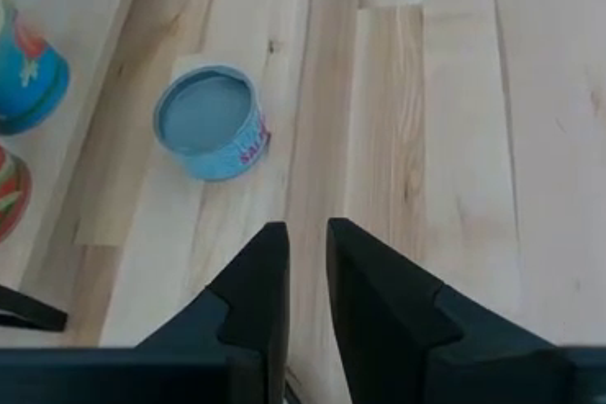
Query: How far are the fingers' ends from the small salmon can at pixel <208, 120>?
[a] 32 cm [b] 16 cm [c] 22 cm
Result: [c] 22 cm
